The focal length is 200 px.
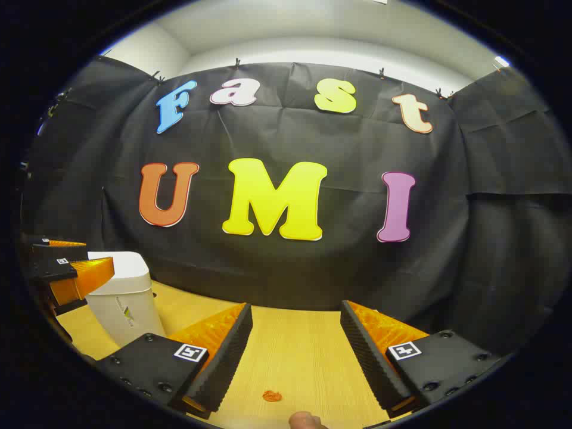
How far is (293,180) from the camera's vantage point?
0.686 m

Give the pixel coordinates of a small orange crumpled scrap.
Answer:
(271, 395)

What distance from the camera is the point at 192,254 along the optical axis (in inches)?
27.76

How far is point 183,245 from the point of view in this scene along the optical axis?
0.706 metres

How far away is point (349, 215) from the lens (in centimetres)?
67.5

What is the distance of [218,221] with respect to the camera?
69.5cm

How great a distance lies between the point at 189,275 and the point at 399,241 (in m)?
0.891

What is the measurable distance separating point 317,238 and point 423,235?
464 mm

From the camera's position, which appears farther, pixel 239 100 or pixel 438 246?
pixel 239 100

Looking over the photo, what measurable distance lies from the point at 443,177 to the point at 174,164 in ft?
3.940

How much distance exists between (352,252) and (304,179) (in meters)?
0.356

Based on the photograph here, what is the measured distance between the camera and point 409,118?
0.681 m

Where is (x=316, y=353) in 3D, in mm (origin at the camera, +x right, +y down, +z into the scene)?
(85, 474, 430)

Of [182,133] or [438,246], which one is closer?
[438,246]

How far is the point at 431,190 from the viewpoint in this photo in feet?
2.137

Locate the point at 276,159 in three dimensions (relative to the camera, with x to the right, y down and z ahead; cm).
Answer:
(-3.6, -23.5, 69.7)

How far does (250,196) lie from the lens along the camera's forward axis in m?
0.692
